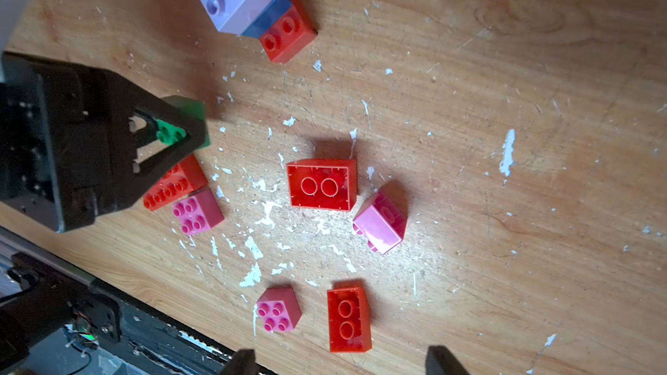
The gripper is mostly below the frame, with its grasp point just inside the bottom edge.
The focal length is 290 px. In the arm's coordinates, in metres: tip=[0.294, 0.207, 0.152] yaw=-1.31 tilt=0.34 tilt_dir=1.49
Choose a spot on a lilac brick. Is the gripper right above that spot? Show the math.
Lilac brick: pixel (379, 222)
Spot straight below the gripper: (395, 223)
Gap right in the picture: about -0.010 m
Gap up in the picture: about 0.002 m
Picture right, in the arm's axes = (cos(yaw), sin(yaw)) = (cos(-1.31), sin(-1.31)) = (0.258, -0.966)
Picture up, in the arm's axes = (-sin(yaw), cos(yaw)) = (0.966, 0.258)
Move = gap right * picture right + gap up * picture up = -0.010 * (0.258, -0.966) + 0.002 * (0.966, 0.258) = (-0.001, 0.010) m
New position = tip + move = (0.294, 0.207) + (-0.001, 0.010) = (0.293, 0.217) m
Length of the move = sqrt((-0.001)^2 + 0.010^2) = 0.010 m
Lined up (within 0.02 m)? 0.010 < 0.02, so yes
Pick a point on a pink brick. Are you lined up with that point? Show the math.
Pink brick: pixel (198, 213)
Spot straight below the gripper: (395, 223)
Gap right in the picture: about -0.178 m
Gap up in the picture: about -0.021 m (measured parallel to the ground, though from here the point appears above the landing spot)
Picture right, in the arm's axes = (cos(yaw), sin(yaw)) = (cos(-1.31), sin(-1.31)) = (0.258, -0.966)
Picture up, in the arm's axes = (-sin(yaw), cos(yaw)) = (0.966, 0.258)
Move = gap right * picture right + gap up * picture up = -0.178 * (0.258, -0.966) + (-0.021) * (0.966, 0.258) = (-0.066, 0.167) m
New position = tip + move = (0.294, 0.207) + (-0.066, 0.167) = (0.228, 0.374) m
Length of the move = sqrt((-0.066)^2 + 0.167^2) = 0.180 m
Lined up (within 0.02 m)? 0.180 >= 0.02, so no
